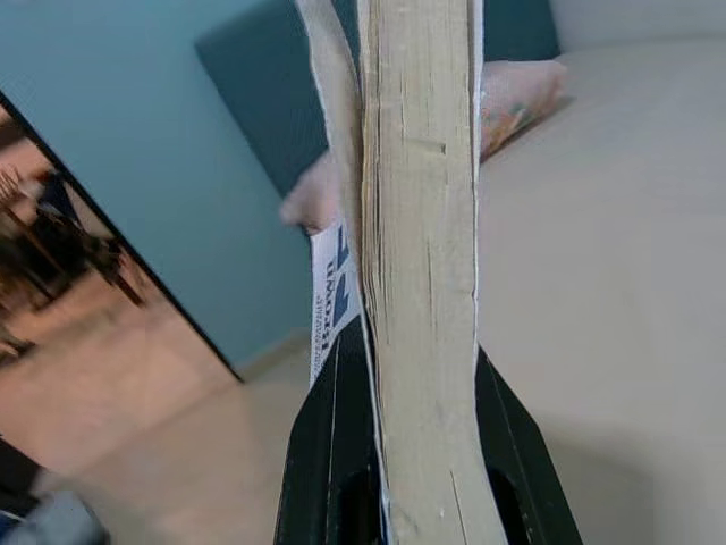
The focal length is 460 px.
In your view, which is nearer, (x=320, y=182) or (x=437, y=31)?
(x=437, y=31)

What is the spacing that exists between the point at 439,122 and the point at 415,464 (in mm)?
56

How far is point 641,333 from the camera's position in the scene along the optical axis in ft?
1.433

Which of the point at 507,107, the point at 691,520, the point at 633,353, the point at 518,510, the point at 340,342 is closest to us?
the point at 518,510

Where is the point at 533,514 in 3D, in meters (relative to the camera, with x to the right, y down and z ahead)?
(0.023, 0.033, 0.061)

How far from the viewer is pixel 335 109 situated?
8.9 centimetres

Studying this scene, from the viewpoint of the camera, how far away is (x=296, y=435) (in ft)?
0.231

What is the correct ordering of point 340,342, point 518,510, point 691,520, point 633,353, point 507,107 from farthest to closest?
point 507,107 > point 633,353 > point 691,520 > point 340,342 > point 518,510

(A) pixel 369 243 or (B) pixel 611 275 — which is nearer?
(A) pixel 369 243

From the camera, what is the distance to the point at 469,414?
0.068 meters

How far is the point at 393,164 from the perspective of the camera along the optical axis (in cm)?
7.7

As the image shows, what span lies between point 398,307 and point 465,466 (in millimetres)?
25

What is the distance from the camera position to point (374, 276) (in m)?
0.073

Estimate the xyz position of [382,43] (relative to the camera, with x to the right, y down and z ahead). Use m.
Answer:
(0.003, -0.039, 0.082)

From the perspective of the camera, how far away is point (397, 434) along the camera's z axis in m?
0.067

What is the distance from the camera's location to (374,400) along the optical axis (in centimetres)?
6.9

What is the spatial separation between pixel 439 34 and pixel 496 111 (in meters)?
0.843

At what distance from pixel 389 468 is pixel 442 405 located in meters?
0.012

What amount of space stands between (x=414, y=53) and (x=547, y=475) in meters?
0.072

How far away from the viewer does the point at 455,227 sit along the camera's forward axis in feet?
0.247

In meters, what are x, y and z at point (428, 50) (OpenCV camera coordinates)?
(0.011, -0.038, 0.082)

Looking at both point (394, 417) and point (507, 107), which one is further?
point (507, 107)
